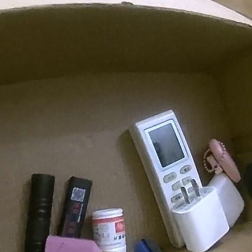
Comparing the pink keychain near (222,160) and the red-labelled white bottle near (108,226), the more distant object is the pink keychain.
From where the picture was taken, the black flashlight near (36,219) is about 184 mm away.
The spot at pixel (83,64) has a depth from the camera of 225 mm.
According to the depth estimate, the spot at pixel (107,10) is 156 mm from the camera.
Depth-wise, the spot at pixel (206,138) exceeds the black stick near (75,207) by 73 mm.
